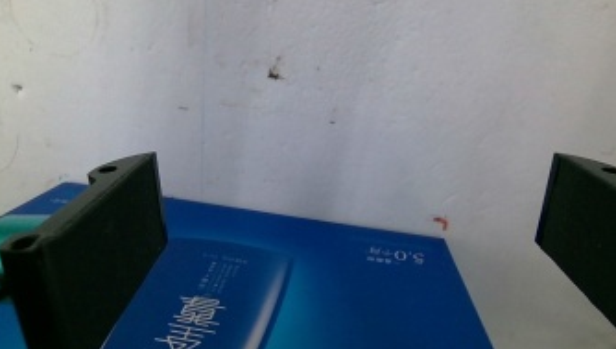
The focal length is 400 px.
[INFO] the surface at [67, 72] camera distance: 233 millimeters
[INFO] camera proximity the surface at [190, 259] vs the surface at [187, 213]: The surface at [190, 259]
[INFO] distance from the surface at [190, 259] to the surface at [235, 244]: 26 millimeters
[INFO] the surface at [235, 244] distance to camera: 215 millimeters
[INFO] the surface at [30, 19] depth: 223 millimeters
[INFO] distance from the surface at [54, 19] to the surface at [67, 72]: 30 millimeters
[INFO] the surface at [54, 19] depth value: 222 millimeters
